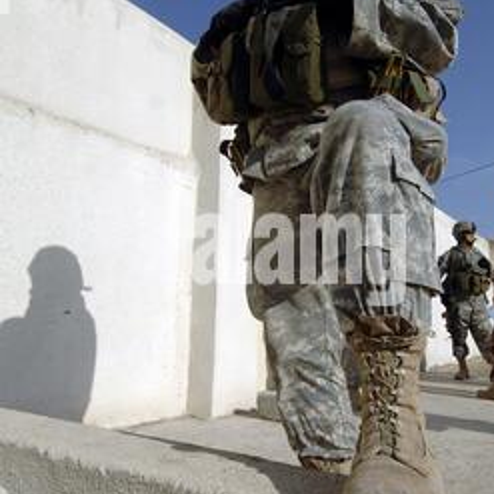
Would you say the camouflage trousers at pixel [317, 303] is wider than 0.6 m?
no
How far does the camouflage trousers at pixel [317, 303] lie from the point of view of this shot? Measure in m.
about 1.56 m
camera to the tan combat boot at pixel [391, 449] distance pls
Measure in m.
about 0.97 m
If I'm looking through this camera, how far away is the ammunition pouch at pixel [285, 59]? Measure in m.
about 1.51 m
